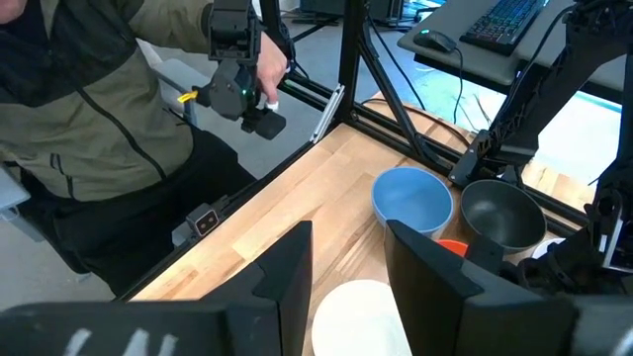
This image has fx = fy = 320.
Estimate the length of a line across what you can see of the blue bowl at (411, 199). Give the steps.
Physical size ~ 14.9 cm
Edge pixels: (372, 190), (452, 209)
Size in pixels = sqrt((452 - 372)**2 + (209 - 190)**2) = 82 px
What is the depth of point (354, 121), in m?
0.818
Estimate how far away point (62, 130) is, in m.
0.701
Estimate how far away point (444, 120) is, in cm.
84.8
